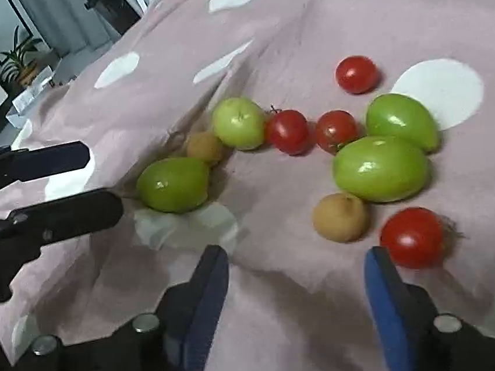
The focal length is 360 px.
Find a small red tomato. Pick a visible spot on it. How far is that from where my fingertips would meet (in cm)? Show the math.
Where the fingertips would meet: at (303, 263), depth ≈ 12.9 cm
Small red tomato: at (413, 235), depth ≈ 15.1 cm
Ahead = object depth − fingertip depth = 15.1 − 12.9 = 2.2 cm
Right of the fingertips ≈ 4.9 cm
Down from the fingertips ≈ -0.5 cm
Straight-line distance = √(ahead² + right² + down²) = √(2.2² + 4.9² + (-0.5)²) = 5.4 cm
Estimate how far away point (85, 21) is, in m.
1.72
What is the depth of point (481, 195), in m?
0.17
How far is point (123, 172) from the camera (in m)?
0.23
